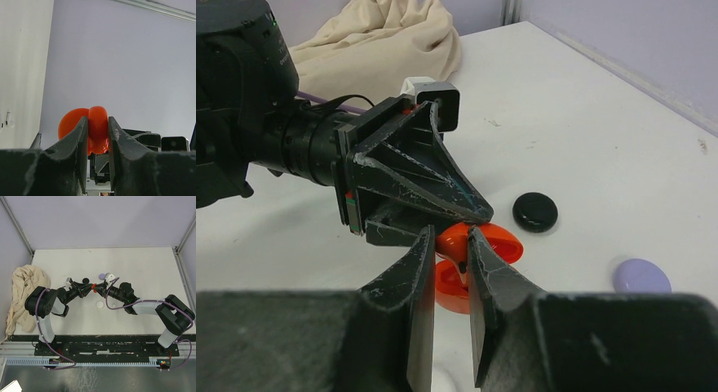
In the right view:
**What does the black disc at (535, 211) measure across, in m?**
Around 0.048 m.

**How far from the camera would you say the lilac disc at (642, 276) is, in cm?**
Around 29.3 cm.

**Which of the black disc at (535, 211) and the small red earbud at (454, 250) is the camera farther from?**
The black disc.

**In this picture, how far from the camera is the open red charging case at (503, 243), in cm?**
Around 16.2 cm.

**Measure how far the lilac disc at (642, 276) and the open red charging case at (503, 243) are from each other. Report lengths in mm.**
Around 205 mm.

